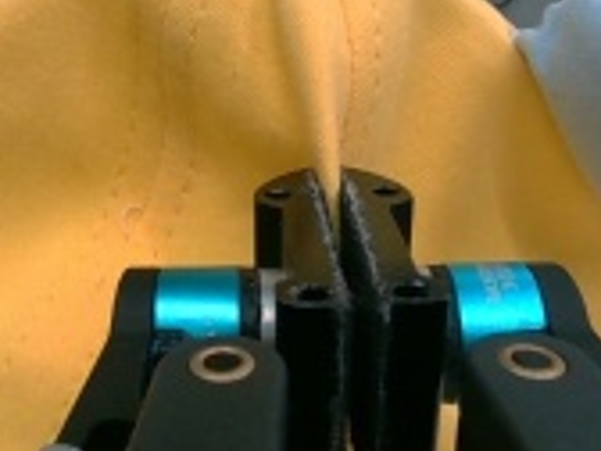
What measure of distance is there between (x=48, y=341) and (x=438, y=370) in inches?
3.49

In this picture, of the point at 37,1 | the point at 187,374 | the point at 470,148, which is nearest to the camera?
the point at 187,374

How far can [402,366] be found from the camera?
0.084 metres

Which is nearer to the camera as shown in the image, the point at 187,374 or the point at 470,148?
the point at 187,374

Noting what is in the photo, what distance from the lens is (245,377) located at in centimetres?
7.0

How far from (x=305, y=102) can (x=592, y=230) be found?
77 mm

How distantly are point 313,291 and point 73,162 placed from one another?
0.088 m

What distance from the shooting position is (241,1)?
0.486ft

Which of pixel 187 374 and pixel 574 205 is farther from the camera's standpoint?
pixel 574 205

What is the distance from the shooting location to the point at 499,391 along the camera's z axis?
6.8 centimetres

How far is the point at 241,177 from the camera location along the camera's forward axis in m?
0.156

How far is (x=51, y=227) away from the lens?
15.8 centimetres

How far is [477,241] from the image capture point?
0.175 metres

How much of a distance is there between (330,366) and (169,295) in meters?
0.020

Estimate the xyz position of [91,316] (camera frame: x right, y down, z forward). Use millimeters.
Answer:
(-41, 18, 149)

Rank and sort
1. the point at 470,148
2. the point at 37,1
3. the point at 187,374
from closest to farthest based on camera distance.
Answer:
the point at 187,374, the point at 37,1, the point at 470,148

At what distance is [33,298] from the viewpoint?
15.2 cm

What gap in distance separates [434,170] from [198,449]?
121mm

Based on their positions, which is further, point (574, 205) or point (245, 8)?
point (574, 205)

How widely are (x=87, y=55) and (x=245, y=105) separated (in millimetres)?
33

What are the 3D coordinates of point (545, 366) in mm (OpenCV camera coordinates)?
(23, 13, 74)

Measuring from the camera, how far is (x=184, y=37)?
0.147 metres

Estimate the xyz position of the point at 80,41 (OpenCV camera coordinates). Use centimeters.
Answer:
(-4.3, -3.6, 15.0)
